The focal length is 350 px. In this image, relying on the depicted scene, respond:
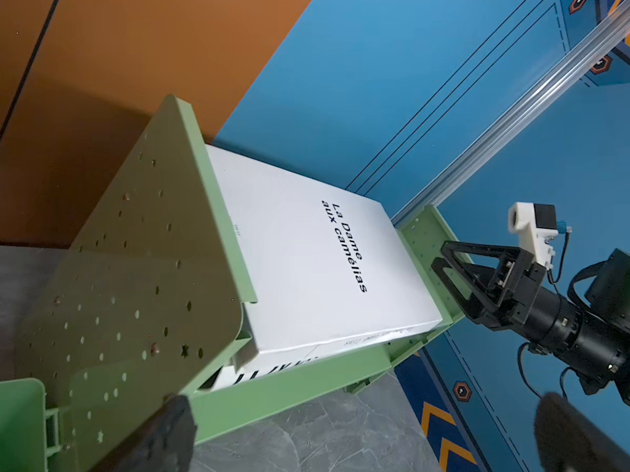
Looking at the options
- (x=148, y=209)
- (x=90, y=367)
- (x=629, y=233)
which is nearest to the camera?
(x=148, y=209)

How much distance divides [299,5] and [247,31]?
70 millimetres

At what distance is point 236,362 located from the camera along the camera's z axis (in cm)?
23.4

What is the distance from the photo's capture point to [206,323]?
0.747 feet

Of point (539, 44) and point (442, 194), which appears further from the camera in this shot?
point (442, 194)

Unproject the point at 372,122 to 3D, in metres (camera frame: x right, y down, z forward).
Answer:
(0.108, -0.196, 0.631)

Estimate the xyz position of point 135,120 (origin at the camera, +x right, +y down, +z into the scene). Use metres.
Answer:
(-0.216, -0.135, 0.467)

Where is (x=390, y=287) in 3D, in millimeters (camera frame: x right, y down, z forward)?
(81, 50, 369)

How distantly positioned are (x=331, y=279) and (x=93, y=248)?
0.22m

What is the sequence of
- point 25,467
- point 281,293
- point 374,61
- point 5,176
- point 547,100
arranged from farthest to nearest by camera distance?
point 547,100 > point 374,61 > point 5,176 > point 25,467 > point 281,293

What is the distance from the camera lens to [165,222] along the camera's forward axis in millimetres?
275

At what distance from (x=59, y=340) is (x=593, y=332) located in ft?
1.70

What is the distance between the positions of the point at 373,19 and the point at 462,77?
25.5cm

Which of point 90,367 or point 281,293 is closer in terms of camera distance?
point 281,293

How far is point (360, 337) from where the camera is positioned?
0.29m

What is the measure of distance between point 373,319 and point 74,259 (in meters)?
0.29

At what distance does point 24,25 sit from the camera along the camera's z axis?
13.94 inches

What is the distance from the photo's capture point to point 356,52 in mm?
502

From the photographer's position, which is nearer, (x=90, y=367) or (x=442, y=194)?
(x=90, y=367)

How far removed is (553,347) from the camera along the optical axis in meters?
0.34

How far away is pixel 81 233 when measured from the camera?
37.9 cm

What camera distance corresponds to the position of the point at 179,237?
260 mm

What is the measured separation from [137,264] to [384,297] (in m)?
0.21
